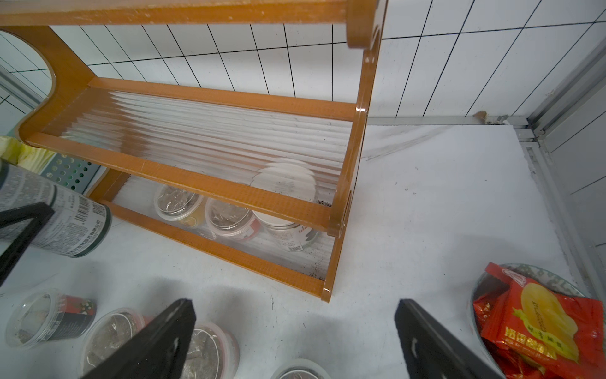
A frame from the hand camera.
Calculate the gripper-frame translation, excluding approach, that aligns the gripper with the red snack bag near (533, 317).
Answer: 225 mm right, then 102 mm down
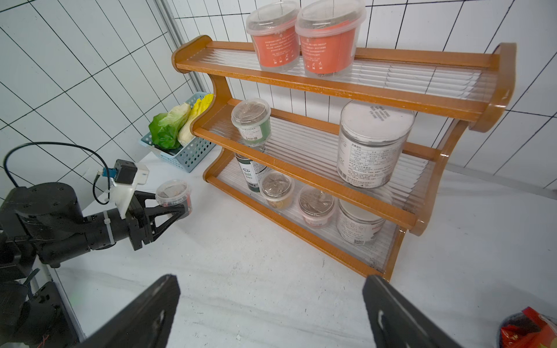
Calculate the gripper-frame translation, excluding approach, that aligns the gripper with the large jar near (376, 127).
Answer: 127 mm right, then 29 mm up
